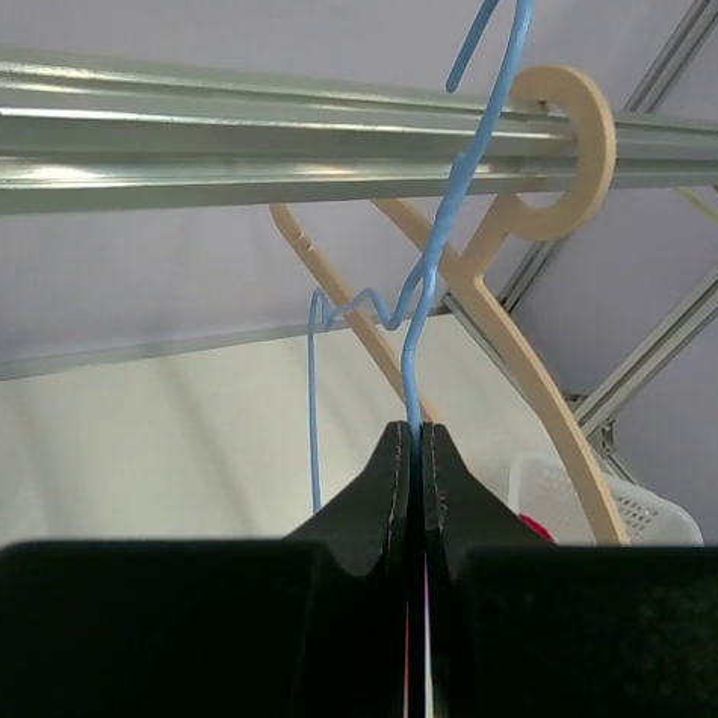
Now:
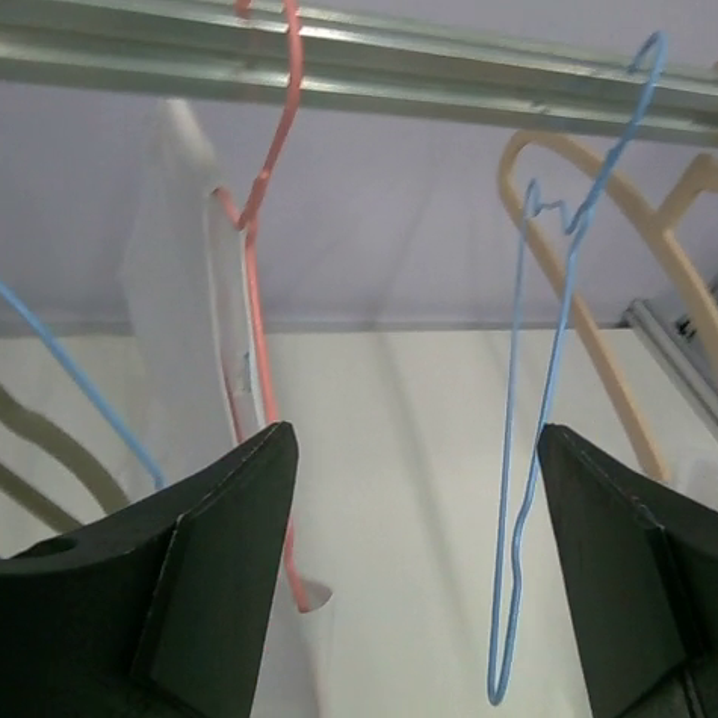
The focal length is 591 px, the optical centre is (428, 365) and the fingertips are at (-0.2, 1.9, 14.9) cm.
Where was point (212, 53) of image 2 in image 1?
out of view
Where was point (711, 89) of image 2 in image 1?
[510, 128]
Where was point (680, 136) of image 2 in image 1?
[485, 185]
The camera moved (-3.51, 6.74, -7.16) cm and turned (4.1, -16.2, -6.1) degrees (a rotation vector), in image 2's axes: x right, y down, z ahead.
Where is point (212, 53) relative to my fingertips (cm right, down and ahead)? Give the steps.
In image 1: out of view, so can't triangulate
Depth ≈ 21.4 cm
Right of the camera = (x - centre x) · depth / focal length = (212 - 428) · 21.4 / 591 = -7.8 cm
Down from the camera = (y - centre y) · depth / focal length = (53 - 365) · 21.4 / 591 = -11.3 cm
From the fingertips = (right, down, depth) - fingertips = (-7.8, -11.3, 21.4) - (-0.2, 1.9, 14.9) = (-7.6, -13.2, 6.5) cm
Between the fingers? no
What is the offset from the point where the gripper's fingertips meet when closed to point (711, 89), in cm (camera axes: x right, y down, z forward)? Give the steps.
In image 1: (510, 128)
Lens distortion: small
Corrected for the turn = (510, 128) rotated by (-4.1, 16.2, 6.1) degrees = (712, 177)
Disparity in y = 177 - 89 = 88 px
Pixels from centre = 177 - 365 = -188 px
Depth = (focal length · move down - pixels from centre · move ahead) / disparity = (591 · 6.74 - (-188) · (-7.16)) / 88 = (3983.34 - 1346.08) / 88 = 2637.26 / 88 = 30.0 cm
Right of the camera ≈ 14.5 cm
Down from the camera ≈ -14.1 cm
From the fingertips = (right, down, depth) - fingertips = (14.5, -14.1, 30.0) - (-0.2, 1.9, 14.9) = (14.7, -16.0, 15.1) cm
Between the fingers? no
